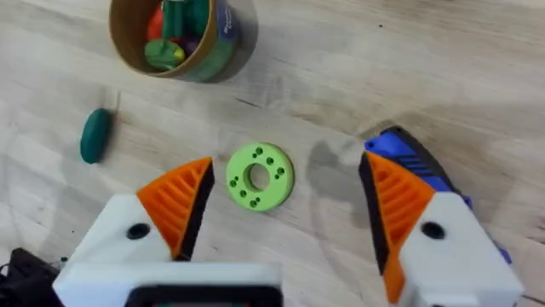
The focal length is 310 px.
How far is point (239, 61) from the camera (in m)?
0.43
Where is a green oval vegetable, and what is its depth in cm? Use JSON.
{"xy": [95, 136], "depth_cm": 47.6}
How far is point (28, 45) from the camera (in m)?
0.55
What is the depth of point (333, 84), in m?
0.39
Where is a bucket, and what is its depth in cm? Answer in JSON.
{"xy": [131, 12], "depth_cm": 38.8}
